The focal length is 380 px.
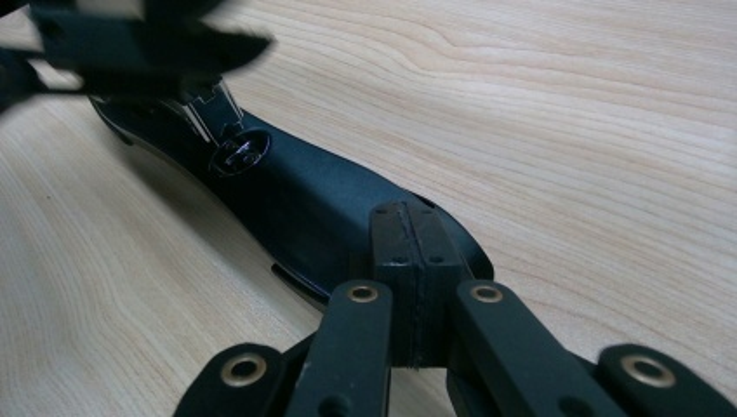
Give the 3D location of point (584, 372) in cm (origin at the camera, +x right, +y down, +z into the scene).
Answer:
(2.6, 1.9, 4.4)

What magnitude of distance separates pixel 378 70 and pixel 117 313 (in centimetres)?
16.3

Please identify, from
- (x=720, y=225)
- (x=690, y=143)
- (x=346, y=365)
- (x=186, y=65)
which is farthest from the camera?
(x=690, y=143)

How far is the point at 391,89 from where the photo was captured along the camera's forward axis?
0.622 feet

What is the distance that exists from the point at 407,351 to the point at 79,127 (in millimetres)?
251

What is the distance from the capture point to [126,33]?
6.7 centimetres

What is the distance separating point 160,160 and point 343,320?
17.7 centimetres

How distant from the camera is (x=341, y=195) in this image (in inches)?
5.28

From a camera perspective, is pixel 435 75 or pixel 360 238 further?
pixel 435 75

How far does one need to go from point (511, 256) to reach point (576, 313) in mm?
25

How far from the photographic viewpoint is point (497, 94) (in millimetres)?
173

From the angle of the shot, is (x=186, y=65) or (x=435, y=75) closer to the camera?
(x=186, y=65)

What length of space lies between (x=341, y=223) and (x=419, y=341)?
64 mm

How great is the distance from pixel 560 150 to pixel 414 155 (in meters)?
0.06

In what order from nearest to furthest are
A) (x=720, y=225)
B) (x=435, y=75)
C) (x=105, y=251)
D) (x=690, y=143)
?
(x=720, y=225)
(x=690, y=143)
(x=105, y=251)
(x=435, y=75)

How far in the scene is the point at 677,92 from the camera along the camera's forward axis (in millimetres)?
153

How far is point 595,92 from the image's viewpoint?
0.16 m

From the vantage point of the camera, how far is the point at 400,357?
70mm

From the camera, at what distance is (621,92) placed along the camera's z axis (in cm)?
15.9

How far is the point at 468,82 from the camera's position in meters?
0.18

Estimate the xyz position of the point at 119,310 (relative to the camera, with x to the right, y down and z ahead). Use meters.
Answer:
(-0.093, 0.038, 0.140)

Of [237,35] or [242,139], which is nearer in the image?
[237,35]

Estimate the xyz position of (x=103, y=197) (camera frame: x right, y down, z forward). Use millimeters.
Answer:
(-128, -5, 182)
